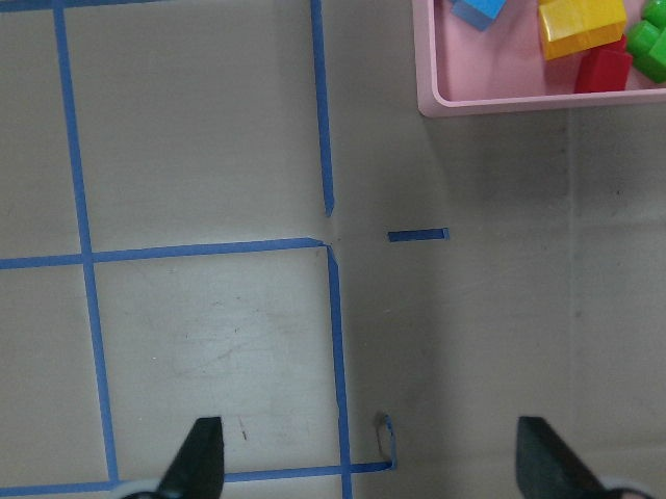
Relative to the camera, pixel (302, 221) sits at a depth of 48.1 centimeters.
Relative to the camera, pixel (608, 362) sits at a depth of 51.4 centimeters.
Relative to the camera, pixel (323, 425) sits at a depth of 51.7 centimeters.
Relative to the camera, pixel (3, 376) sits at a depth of 49.9 centimeters.
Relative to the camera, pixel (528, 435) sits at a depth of 13.2 centimeters.
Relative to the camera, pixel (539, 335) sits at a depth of 50.6 centimeters.
